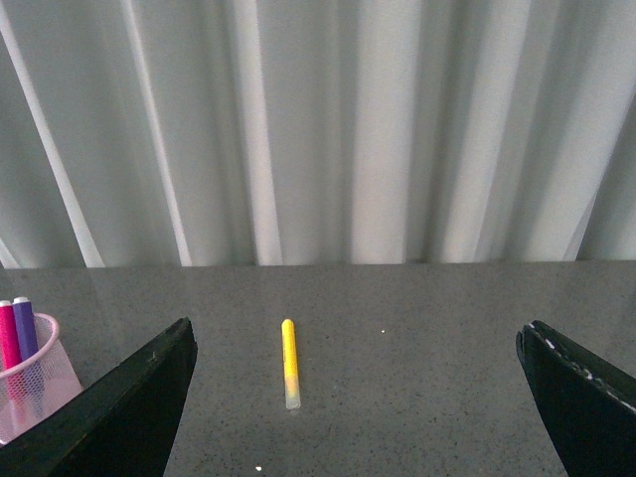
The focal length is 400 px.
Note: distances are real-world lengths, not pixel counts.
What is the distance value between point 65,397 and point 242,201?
1.199 ft

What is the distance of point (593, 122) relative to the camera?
0.54m

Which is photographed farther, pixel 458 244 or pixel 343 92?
pixel 458 244

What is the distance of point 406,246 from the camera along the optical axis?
0.67 metres

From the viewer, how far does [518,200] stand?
648 millimetres

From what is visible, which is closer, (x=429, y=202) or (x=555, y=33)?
(x=555, y=33)

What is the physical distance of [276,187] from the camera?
595 mm

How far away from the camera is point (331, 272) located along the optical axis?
64.2cm

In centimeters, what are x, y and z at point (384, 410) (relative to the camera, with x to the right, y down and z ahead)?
(6.8, 17.4, 40.8)

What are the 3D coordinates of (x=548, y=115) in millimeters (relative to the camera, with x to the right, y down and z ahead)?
(334, -186, 572)

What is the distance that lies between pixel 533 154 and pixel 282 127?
38.5 centimetres

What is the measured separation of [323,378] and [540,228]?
1.460ft

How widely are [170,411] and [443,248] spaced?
24.86 inches

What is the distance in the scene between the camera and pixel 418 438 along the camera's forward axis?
0.38m

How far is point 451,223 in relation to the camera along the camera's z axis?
63.9 centimetres

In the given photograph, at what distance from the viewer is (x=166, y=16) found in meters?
0.49

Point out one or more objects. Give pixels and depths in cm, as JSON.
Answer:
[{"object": "pink cup", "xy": [29, 382], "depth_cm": 33.9}]

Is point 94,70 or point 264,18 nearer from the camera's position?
point 264,18
